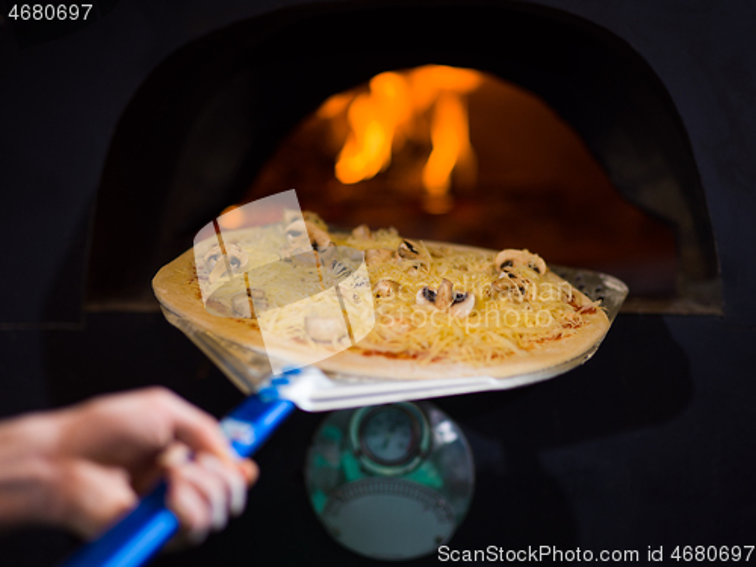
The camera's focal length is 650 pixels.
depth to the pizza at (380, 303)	43.3 cm
